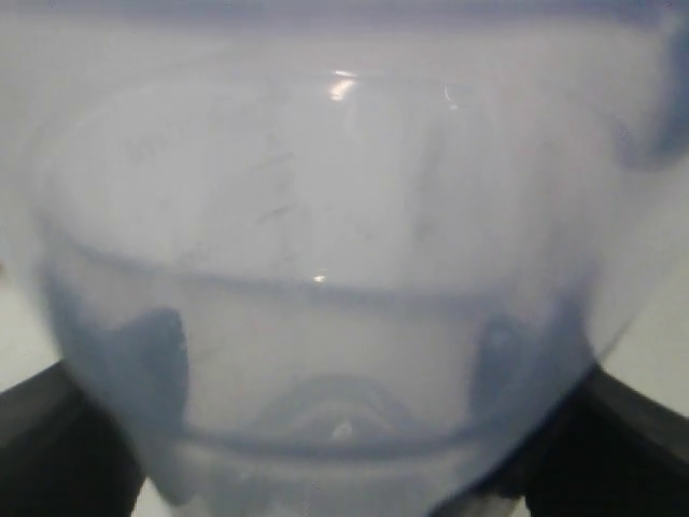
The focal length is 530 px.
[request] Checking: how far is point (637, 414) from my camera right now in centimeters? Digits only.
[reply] 7.8
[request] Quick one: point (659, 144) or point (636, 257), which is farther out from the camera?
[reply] point (659, 144)
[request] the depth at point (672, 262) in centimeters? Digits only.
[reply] 22.7
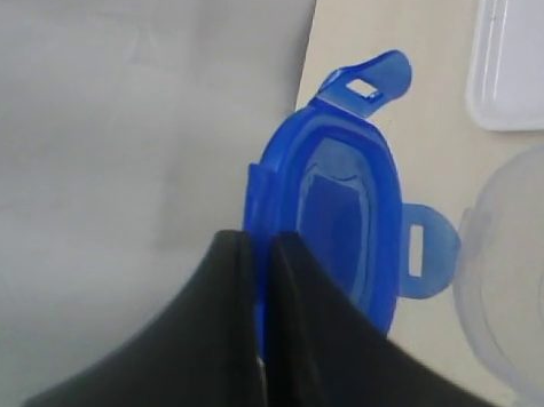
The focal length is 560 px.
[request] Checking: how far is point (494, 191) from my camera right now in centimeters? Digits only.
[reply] 37.3
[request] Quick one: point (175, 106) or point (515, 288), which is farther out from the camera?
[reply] point (175, 106)
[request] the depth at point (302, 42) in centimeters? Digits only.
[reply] 60.0
